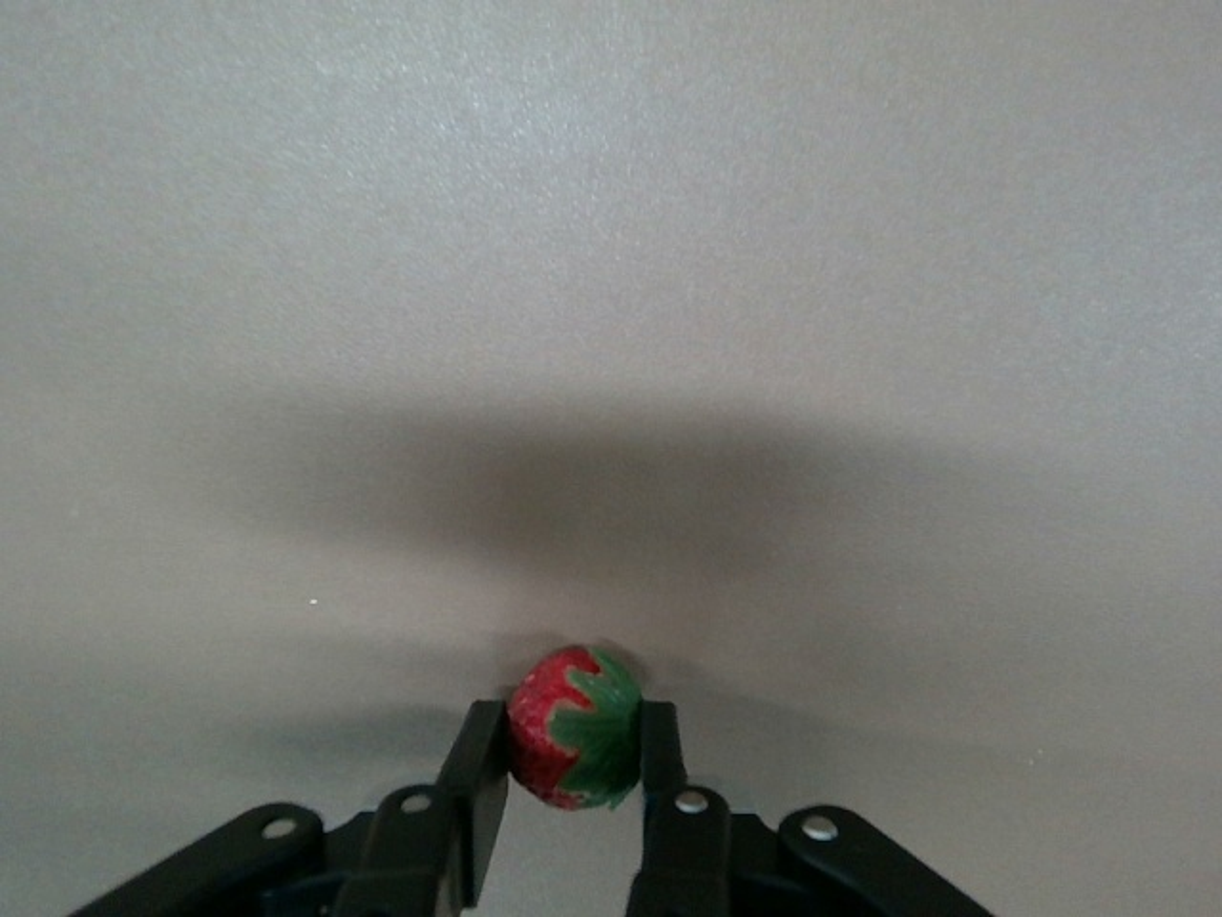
1. Check whether the width of the strawberry at pixel (x=575, y=744) is under 50 mm. True or false?
true
2. Give me the range from the camera to the strawberry at pixel (x=575, y=744). I need it in millimetres.
142 mm
